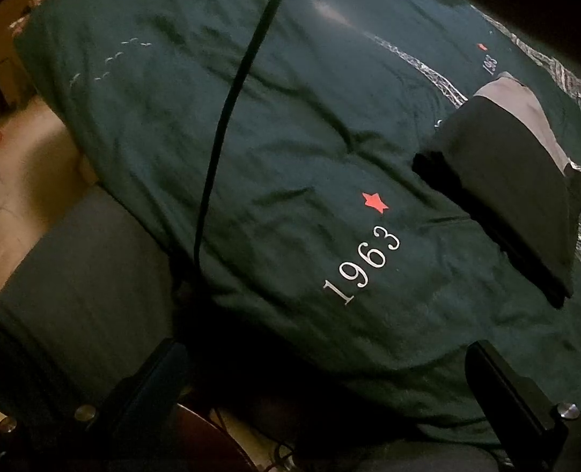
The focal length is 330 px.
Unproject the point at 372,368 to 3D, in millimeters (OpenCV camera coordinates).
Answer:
(71, 119, 273)

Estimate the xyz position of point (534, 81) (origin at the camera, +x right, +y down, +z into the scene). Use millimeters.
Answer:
(543, -367, 542)

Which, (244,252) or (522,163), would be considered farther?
(522,163)

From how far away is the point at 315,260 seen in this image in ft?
0.933

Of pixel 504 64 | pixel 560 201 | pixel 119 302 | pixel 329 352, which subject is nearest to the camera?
pixel 119 302

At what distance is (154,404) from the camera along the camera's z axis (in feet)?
0.274

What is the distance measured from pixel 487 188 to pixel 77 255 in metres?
0.413

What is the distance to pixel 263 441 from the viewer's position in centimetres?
59.8

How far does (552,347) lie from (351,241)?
0.271 meters

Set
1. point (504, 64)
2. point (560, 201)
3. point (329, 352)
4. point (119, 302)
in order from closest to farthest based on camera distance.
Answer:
point (119, 302) → point (329, 352) → point (560, 201) → point (504, 64)

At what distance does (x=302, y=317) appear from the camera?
0.282m

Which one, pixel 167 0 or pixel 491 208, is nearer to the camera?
pixel 491 208

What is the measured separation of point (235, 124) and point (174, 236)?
4.94 inches

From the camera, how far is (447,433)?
257mm

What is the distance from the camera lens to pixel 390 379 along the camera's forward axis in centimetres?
27.3

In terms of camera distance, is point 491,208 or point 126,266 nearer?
point 126,266

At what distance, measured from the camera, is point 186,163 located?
0.959 ft

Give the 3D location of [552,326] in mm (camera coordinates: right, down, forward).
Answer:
(303, 105, 285)

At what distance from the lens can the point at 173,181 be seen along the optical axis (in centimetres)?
28.9

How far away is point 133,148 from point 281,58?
0.683 ft

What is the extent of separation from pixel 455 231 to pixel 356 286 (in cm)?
13.2

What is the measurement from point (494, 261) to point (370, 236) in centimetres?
15.1

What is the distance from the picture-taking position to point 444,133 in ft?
1.145
